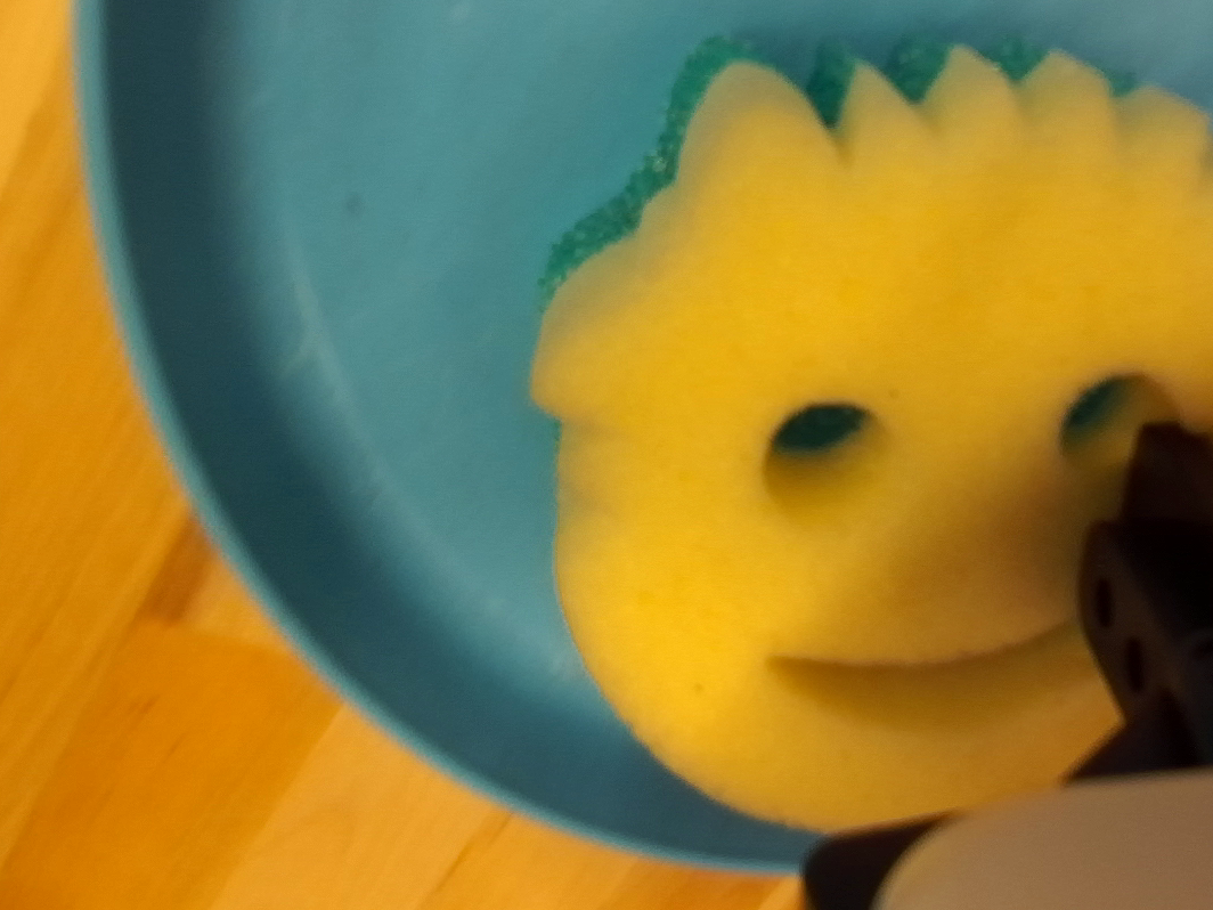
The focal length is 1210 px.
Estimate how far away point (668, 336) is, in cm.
12.8
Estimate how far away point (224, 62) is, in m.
0.133
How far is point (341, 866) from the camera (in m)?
0.221
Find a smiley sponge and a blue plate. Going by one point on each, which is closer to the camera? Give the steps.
Smiley sponge: pixel (927, 301), depth ≈ 13.2 cm
Blue plate: pixel (348, 268), depth ≈ 15.3 cm
Compare the depths: 13.2 < 15.3
Closer to the camera: smiley sponge
